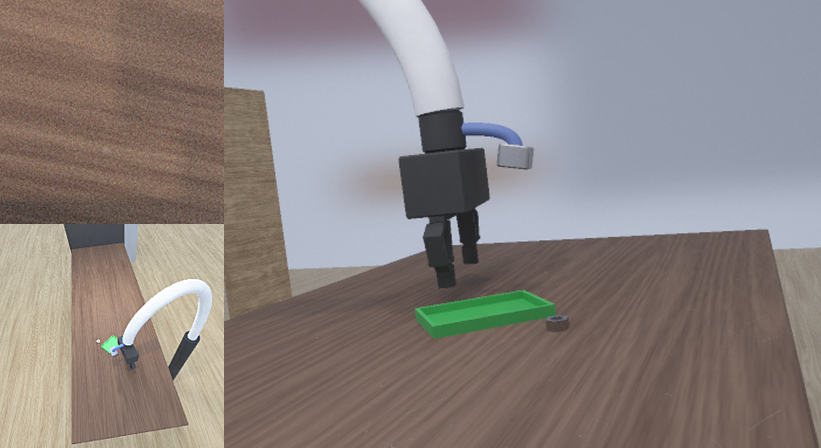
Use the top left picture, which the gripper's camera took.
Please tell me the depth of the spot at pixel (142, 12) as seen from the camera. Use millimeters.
Its depth is about 118 mm.
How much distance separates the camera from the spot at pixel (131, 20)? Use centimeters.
Maybe 11.9 cm.
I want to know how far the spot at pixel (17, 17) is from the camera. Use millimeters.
Roughly 124 mm.
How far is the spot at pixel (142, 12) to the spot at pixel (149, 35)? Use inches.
I'd say 0.3 in.
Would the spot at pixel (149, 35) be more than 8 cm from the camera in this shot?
yes
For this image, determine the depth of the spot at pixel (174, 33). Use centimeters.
That's 11.7 cm.
